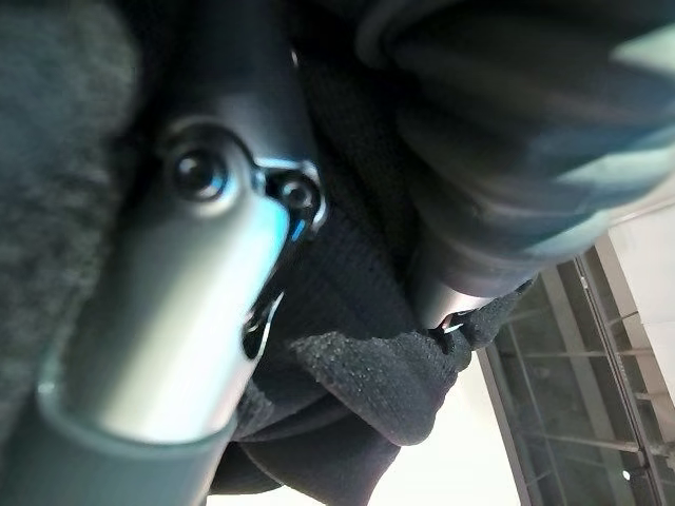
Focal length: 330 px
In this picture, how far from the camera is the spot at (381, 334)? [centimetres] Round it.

8 cm

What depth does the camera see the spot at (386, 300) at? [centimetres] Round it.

7 cm

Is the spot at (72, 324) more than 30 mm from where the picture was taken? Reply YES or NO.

YES

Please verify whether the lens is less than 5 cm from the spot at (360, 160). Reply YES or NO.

NO

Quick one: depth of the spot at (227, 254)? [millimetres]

54 mm

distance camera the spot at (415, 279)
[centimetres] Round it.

8 cm

